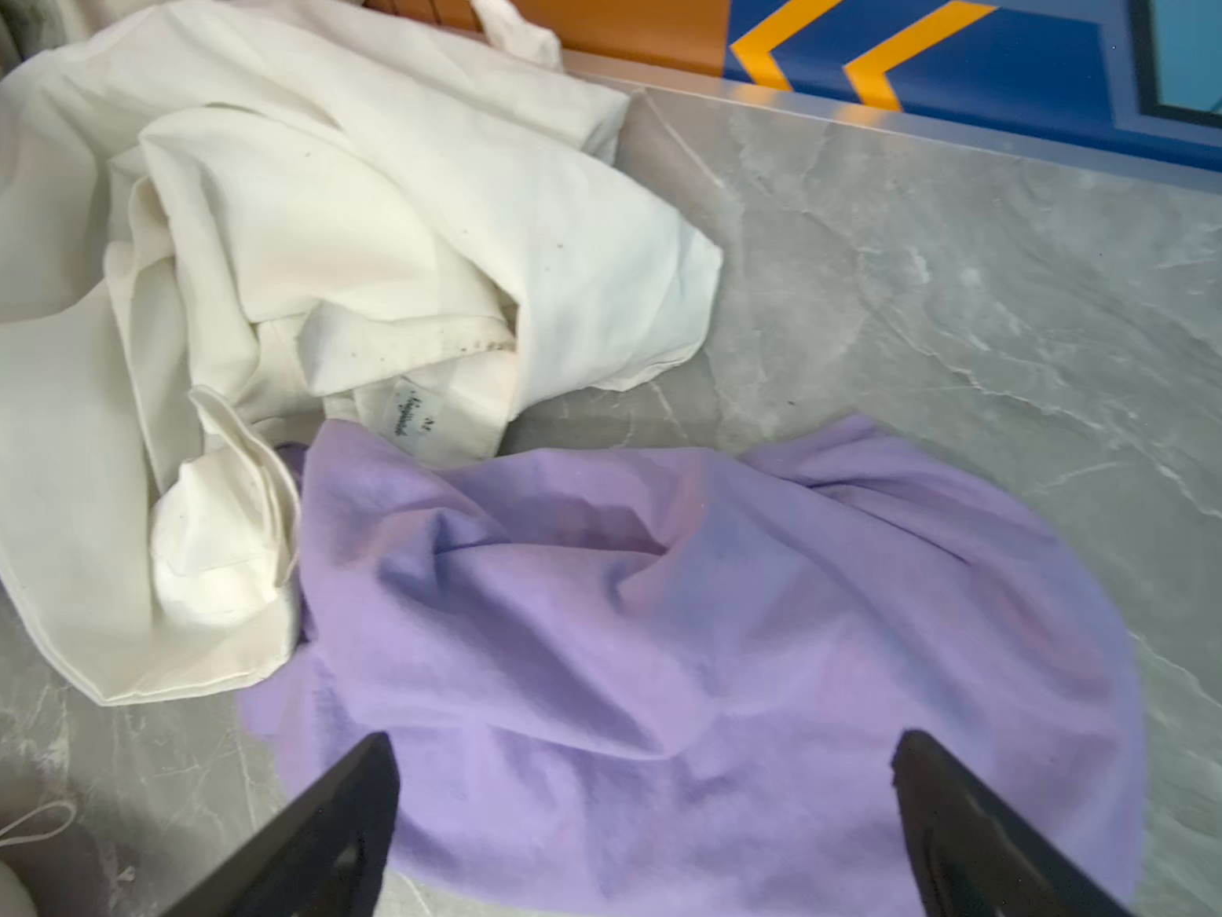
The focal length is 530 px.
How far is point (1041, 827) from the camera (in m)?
0.217
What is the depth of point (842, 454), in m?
0.284
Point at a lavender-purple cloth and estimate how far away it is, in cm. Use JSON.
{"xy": [645, 646], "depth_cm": 20.4}
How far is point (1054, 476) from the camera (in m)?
0.294
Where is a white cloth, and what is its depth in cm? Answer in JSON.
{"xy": [294, 201], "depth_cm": 25.7}
